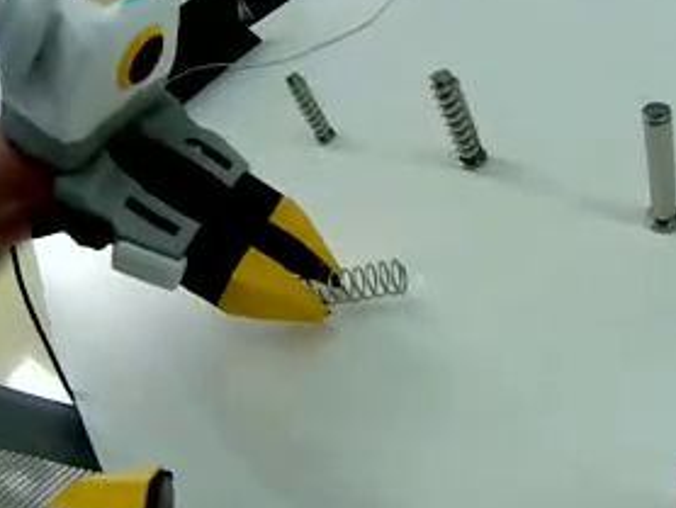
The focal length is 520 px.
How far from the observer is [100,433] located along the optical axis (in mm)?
273

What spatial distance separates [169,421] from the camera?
0.25m

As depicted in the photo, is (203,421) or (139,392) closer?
(203,421)

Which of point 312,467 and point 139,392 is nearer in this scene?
point 312,467

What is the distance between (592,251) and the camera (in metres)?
0.20

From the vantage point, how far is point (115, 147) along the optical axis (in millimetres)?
212

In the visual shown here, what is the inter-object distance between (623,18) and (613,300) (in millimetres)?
274

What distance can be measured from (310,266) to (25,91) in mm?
151

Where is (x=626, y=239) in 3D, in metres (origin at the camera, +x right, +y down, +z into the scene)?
(0.122, -0.006, 0.193)

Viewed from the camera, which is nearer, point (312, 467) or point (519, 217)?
point (312, 467)

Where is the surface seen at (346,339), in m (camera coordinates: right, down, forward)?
(0.003, 0.039, 0.234)

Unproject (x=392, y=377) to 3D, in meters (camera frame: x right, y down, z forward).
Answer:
(0.022, 0.051, 0.207)

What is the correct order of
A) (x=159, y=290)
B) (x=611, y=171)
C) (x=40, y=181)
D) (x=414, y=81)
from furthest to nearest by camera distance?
(x=414, y=81) > (x=159, y=290) > (x=611, y=171) > (x=40, y=181)

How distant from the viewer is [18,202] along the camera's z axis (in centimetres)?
19.5

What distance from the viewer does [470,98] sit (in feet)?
1.09

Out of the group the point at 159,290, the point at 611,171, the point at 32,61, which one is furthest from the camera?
the point at 159,290

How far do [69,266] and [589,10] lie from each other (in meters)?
0.55

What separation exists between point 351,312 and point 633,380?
0.437 ft

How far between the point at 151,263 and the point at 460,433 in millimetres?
136

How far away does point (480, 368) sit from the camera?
189 mm

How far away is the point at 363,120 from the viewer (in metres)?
0.38

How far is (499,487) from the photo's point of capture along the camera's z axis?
0.15 metres

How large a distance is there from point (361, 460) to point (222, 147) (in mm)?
158
